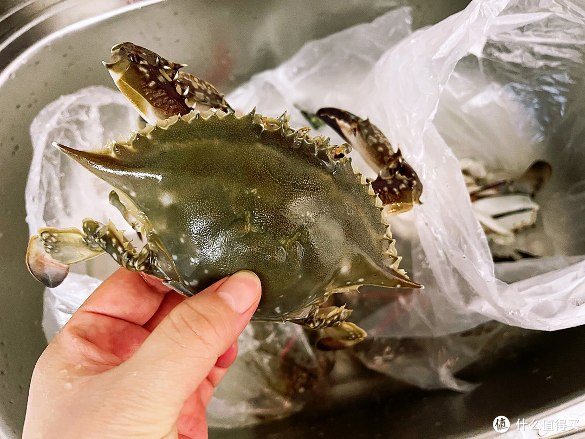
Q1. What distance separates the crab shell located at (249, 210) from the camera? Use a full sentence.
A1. Relative to the camera, the crab shell located at (249, 210) sits at a depth of 19.1 cm.

